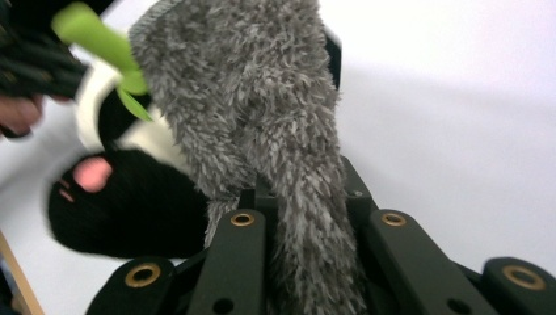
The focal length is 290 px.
camera to pixel 436,43 distance pls
Answer in centimetres. -> About 23.3 cm.
Does pixel 445,146 appear closer to the camera than pixel 55,292 in this picture? (Y/N) -> Y.
Checking: how far is pixel 445,146 from pixel 184,57? Answer in centimetres. -> About 18.1 cm.
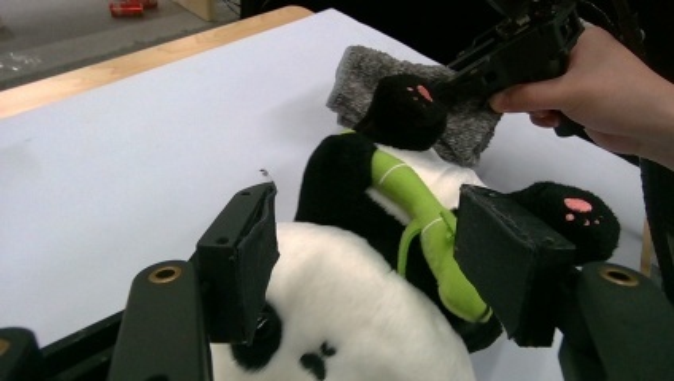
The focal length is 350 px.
camera to pixel 54,300 distance pls
Answer in centimetres. -> About 20.6 cm.
Does pixel 476,135 appear closer to the camera than pixel 248,261 in this picture? (Y/N) -> N.
Checking: how far is pixel 92,316 from pixel 54,300? Answer in centimetres. -> About 2.6 cm.
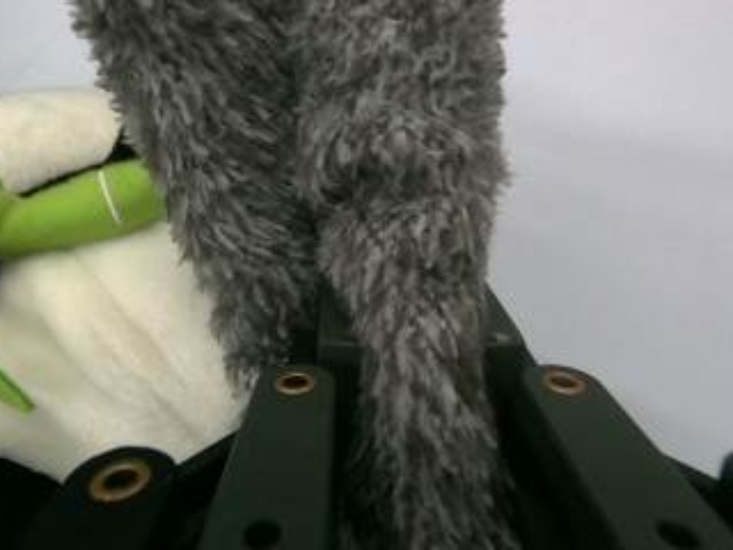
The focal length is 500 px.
camera to pixel 97,184 distance pls
Answer in centimetres. -> About 13.1 cm.
Does pixel 35,228 appear closer to the camera than pixel 113,56 in this picture? (Y/N) -> N.
Checking: how far is pixel 619,509 from pixel 608,397? Answer in centimetres. -> About 2.2 cm.
